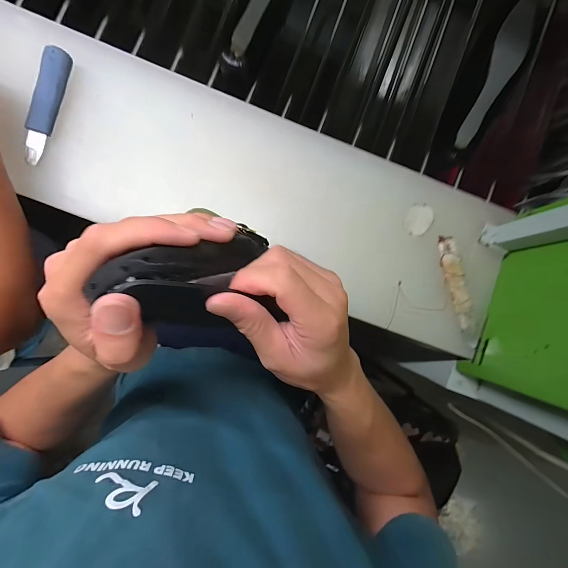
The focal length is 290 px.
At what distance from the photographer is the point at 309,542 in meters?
0.219

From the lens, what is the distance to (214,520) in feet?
0.699

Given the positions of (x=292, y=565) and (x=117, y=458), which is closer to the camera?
(x=292, y=565)

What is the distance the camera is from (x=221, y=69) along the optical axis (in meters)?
0.478

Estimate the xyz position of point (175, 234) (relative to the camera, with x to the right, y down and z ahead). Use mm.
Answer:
(-63, -29, 172)

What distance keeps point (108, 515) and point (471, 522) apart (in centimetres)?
144.7

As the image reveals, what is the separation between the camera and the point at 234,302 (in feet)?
0.611

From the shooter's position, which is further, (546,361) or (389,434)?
(546,361)

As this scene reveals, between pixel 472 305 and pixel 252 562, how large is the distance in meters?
0.406

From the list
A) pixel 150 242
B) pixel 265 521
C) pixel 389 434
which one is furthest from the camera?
pixel 389 434

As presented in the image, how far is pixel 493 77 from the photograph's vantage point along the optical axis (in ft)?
1.477

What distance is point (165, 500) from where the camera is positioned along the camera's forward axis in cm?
21.4

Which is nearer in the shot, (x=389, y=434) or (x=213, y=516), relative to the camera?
(x=213, y=516)

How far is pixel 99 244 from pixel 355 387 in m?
0.228

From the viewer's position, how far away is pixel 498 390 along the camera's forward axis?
421 mm

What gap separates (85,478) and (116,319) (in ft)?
0.522

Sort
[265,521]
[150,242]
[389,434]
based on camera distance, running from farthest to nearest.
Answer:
1. [389,434]
2. [265,521]
3. [150,242]

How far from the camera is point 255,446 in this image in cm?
29.1

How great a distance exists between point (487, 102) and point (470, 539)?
1602 mm

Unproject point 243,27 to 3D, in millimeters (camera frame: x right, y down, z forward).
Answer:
(-61, -388, 442)

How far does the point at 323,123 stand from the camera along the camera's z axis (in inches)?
19.45

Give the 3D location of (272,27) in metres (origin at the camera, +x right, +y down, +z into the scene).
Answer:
(-0.018, -0.412, 0.469)

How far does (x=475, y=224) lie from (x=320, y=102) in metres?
0.321
